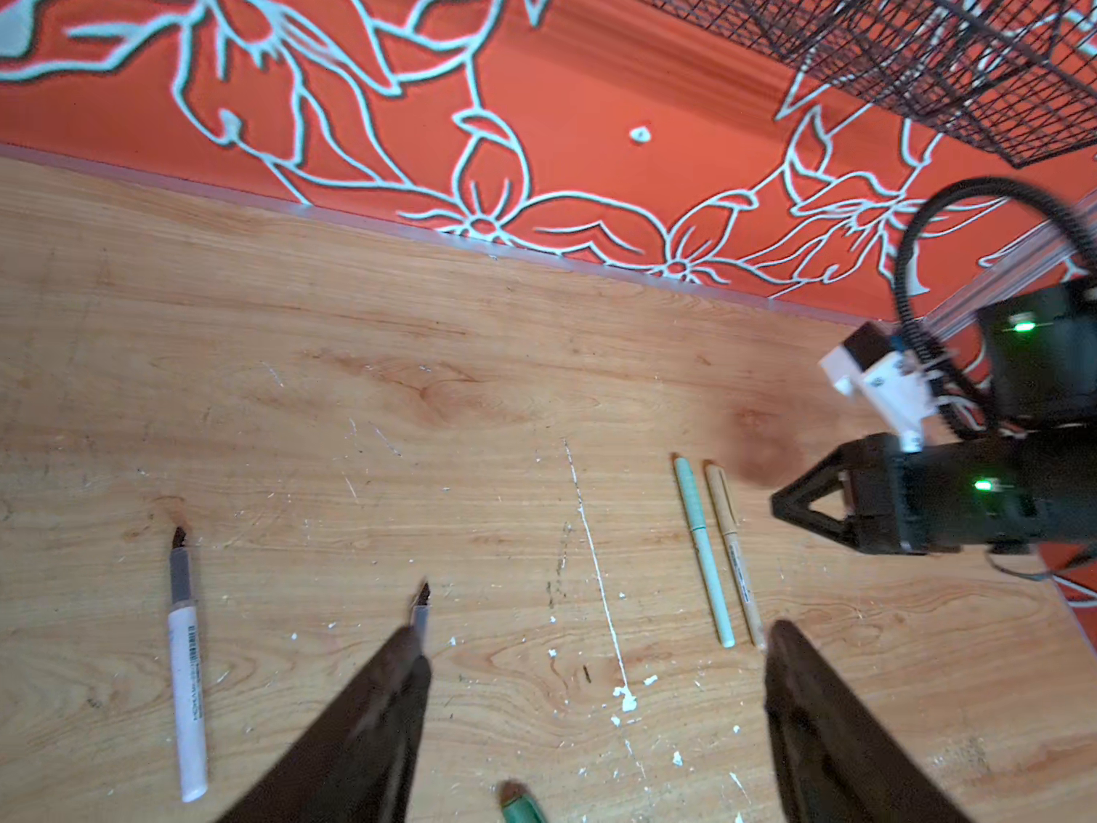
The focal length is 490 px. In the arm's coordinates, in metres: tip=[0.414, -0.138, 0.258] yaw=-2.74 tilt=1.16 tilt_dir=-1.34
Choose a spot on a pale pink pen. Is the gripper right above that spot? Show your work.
Pale pink pen: at (187, 669)
Where the gripper would land: (426, 735)
Error right in the image ≈ -0.122 m
Error up in the image ≈ 0.022 m
Image right, in the arm's axes = (cos(yaw), sin(yaw)) = (cos(-2.74), sin(-2.74)) = (-0.920, -0.391)
Image up, in the arm's axes = (-sin(yaw), cos(yaw)) = (0.391, -0.920)
Move = error right × image right + error up × image up = -0.122 × (-0.920, -0.391) + 0.022 × (0.391, -0.920) = (0.121, 0.027) m
New position = tip + move = (0.414, -0.138) + (0.121, 0.027) = (0.535, -0.111) m
Length of the move = √(0.121² + 0.027²) = 0.124 m
Lined up (within 0.02 m)? 0.124 ≥ 0.02, so no
